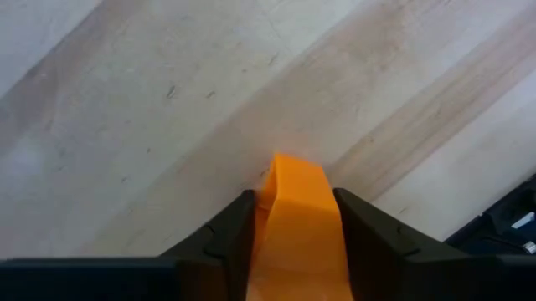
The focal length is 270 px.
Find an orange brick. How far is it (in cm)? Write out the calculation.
Position in the image: (295, 221)
Opposite edges: (256, 227), (342, 227)
Size in pixels = 342 - 256 = 86 px
True size ≈ 2.7 cm
Depth = focal length * true size / size in pixels = 270 * 2.7 / 86 = 8.5 cm
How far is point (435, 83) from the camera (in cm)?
10.1
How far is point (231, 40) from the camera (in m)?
0.078
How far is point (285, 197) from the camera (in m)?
0.076
